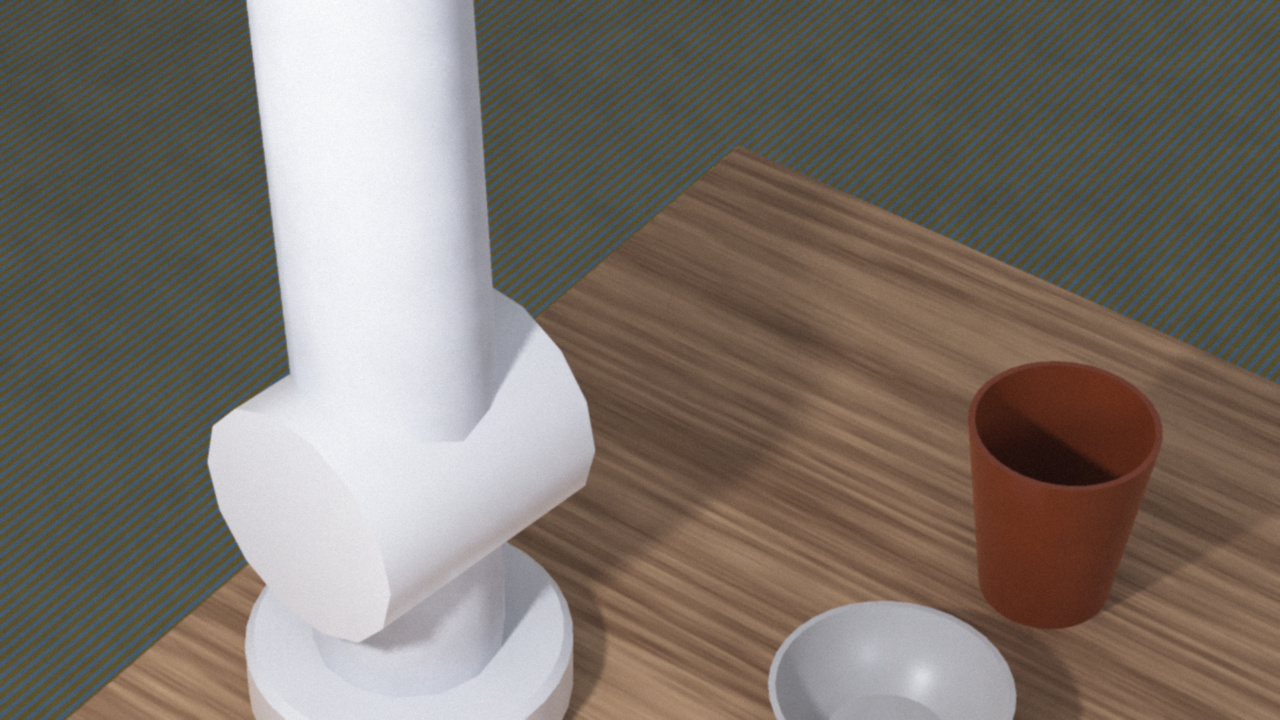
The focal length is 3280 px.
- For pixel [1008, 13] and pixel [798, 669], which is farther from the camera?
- pixel [1008, 13]
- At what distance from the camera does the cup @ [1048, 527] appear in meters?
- about 1.41 meters
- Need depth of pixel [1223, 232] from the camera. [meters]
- about 3.14 meters
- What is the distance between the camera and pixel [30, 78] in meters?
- about 3.29 meters
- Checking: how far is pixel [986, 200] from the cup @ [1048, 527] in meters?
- about 1.77 meters
